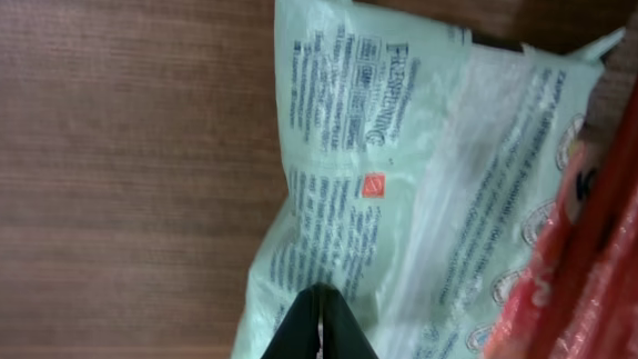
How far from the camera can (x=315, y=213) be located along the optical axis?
8.8cm

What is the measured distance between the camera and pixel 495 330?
4.28 inches

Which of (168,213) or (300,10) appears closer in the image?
(300,10)

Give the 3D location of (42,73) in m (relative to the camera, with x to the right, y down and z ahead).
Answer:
(-0.075, -0.029, 0.097)

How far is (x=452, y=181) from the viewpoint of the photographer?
9.2cm

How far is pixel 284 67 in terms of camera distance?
78 millimetres

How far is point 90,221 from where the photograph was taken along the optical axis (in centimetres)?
11.3

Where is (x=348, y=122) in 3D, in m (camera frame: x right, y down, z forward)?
(0.007, -0.013, 0.080)

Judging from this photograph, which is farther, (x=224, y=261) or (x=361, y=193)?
(x=224, y=261)

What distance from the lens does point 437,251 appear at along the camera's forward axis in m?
0.098

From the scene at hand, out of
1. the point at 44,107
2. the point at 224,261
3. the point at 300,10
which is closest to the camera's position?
the point at 300,10

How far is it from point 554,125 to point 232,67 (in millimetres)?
85

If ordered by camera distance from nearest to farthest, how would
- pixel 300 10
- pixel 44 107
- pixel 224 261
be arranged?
1. pixel 300 10
2. pixel 44 107
3. pixel 224 261

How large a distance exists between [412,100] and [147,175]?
8.0 cm

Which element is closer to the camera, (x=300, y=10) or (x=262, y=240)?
(x=300, y=10)

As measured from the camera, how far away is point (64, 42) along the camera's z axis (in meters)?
0.095

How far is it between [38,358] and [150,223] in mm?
72

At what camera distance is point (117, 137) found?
0.104 metres

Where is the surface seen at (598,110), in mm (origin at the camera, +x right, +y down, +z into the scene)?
(88, -22, 111)

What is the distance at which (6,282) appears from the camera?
4.70 inches

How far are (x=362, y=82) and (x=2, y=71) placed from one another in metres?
0.097

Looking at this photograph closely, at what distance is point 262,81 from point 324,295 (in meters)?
0.060

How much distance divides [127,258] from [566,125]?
135 millimetres
